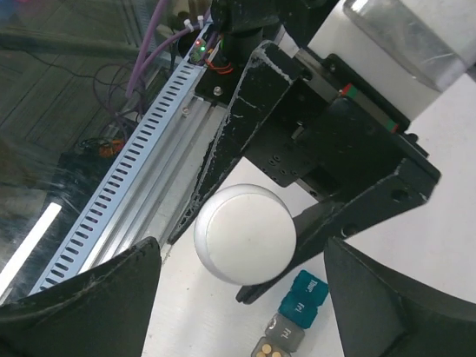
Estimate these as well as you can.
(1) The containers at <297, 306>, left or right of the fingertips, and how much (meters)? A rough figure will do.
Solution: right by 0.06 m
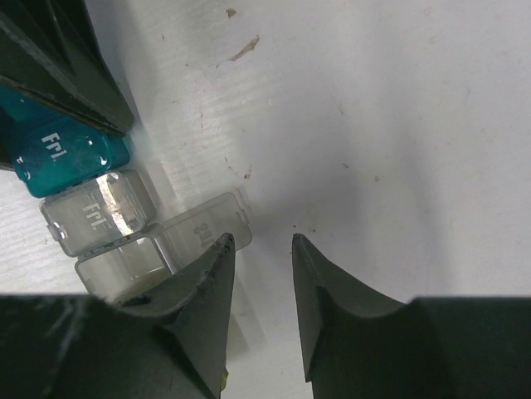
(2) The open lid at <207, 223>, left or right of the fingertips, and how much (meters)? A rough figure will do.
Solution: left by 0.03 m
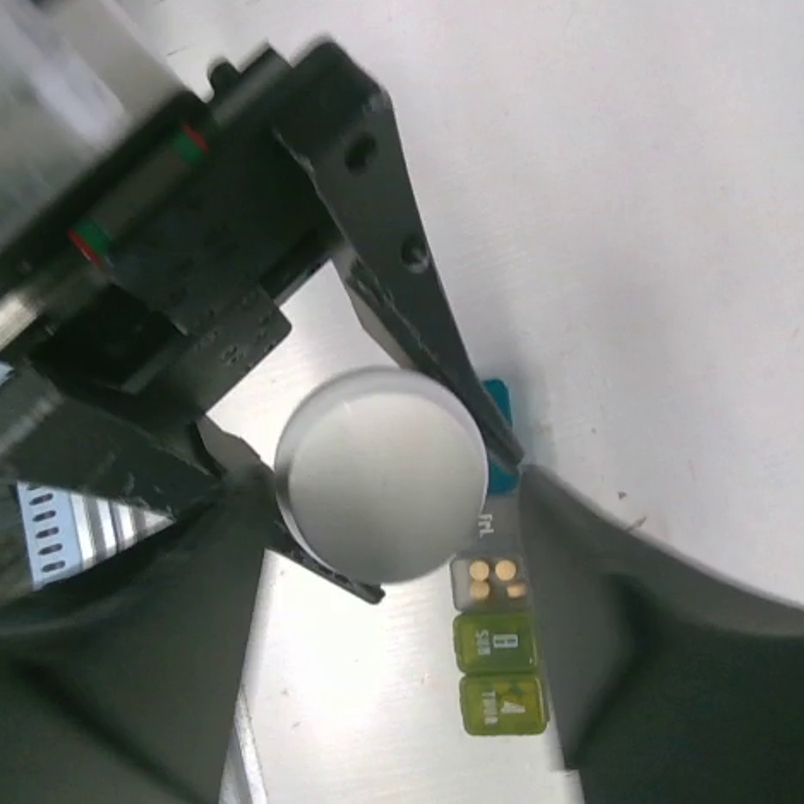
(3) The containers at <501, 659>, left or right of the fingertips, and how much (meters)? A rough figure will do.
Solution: right by 0.05 m
